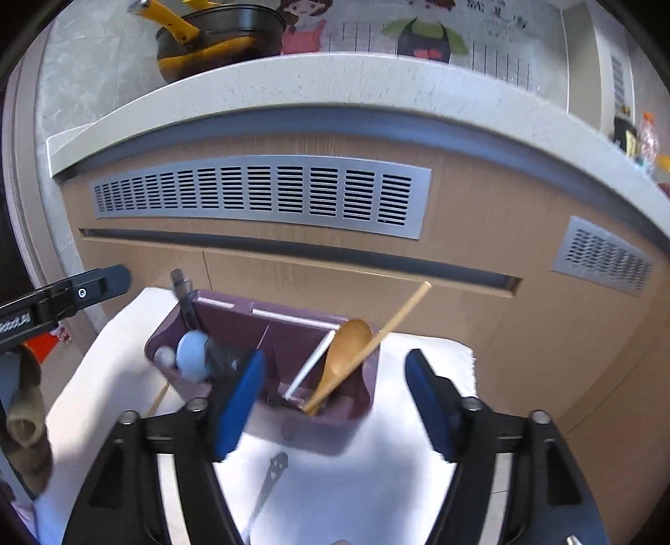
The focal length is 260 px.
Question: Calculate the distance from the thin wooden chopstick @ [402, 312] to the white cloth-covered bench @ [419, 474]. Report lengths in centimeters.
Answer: 16.0 cm

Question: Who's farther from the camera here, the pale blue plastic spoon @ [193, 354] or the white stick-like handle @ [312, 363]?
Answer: The white stick-like handle

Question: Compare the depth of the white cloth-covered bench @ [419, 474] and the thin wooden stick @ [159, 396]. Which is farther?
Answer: The thin wooden stick

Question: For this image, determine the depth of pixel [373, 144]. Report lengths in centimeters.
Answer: 22.4 cm

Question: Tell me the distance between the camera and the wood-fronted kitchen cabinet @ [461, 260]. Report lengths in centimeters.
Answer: 27.1 cm

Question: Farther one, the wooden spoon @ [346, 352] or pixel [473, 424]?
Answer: The wooden spoon @ [346, 352]

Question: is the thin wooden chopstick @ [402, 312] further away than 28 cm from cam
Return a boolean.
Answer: False

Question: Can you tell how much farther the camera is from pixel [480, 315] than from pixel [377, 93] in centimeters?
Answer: 13.0 cm

